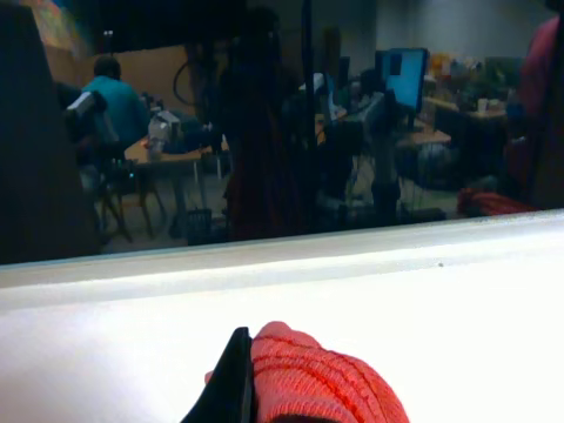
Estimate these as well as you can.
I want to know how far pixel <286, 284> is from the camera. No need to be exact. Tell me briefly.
Close to 430 millimetres.
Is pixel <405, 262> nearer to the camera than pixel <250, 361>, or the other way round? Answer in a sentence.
Pixel <250, 361> is the nearer one.
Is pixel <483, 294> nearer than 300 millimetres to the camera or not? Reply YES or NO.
NO.
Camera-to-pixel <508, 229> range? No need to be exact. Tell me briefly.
About 447 millimetres.
